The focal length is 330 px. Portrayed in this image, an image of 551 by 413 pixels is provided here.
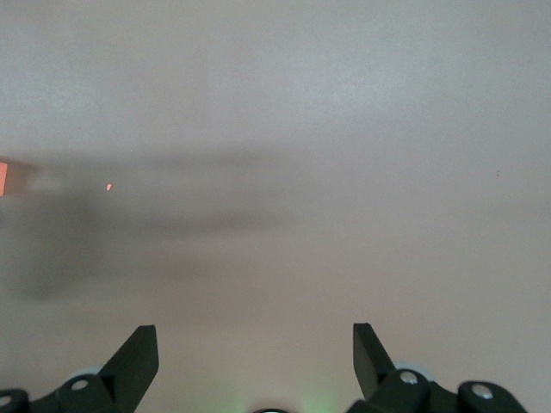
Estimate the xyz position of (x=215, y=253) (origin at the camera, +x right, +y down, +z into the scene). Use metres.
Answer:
(-0.110, 0.081, 0.590)

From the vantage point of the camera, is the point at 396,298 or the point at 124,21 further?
the point at 396,298

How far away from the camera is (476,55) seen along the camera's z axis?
502 mm

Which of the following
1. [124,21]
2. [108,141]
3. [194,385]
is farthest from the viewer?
[194,385]

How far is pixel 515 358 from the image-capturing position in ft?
2.071

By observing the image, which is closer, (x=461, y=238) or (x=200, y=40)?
(x=200, y=40)

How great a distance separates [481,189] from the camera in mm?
552

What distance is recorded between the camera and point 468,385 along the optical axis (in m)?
0.099

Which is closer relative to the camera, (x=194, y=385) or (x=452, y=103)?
(x=452, y=103)

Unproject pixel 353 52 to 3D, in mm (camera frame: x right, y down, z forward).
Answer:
(115, -236, 505)

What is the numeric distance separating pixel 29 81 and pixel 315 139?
18.26 inches

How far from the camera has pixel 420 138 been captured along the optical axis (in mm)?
534

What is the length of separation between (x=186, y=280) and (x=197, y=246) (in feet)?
0.234

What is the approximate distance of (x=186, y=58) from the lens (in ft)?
1.677

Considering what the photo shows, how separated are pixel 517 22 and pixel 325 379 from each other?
2.243ft

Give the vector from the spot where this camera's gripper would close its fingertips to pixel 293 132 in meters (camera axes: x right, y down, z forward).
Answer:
(0.036, -0.182, 0.372)

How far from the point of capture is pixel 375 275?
595 mm

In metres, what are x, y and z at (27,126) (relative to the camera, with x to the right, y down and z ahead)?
(-0.411, -0.133, 0.541)

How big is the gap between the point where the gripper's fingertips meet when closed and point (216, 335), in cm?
51.2

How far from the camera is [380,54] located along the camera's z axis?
50.4 centimetres

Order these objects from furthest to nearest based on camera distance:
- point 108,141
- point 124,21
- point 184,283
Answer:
point 184,283 > point 108,141 > point 124,21

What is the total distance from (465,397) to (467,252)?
0.562 metres

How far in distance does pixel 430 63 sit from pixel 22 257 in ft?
2.521

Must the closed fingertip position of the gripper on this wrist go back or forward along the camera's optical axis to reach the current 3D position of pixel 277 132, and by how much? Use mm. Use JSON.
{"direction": "forward", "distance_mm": 373}

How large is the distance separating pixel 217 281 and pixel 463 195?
1.480ft

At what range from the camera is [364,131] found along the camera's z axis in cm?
53.4

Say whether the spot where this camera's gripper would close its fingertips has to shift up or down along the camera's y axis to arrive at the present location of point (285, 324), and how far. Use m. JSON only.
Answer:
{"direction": "down", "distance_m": 0.159}
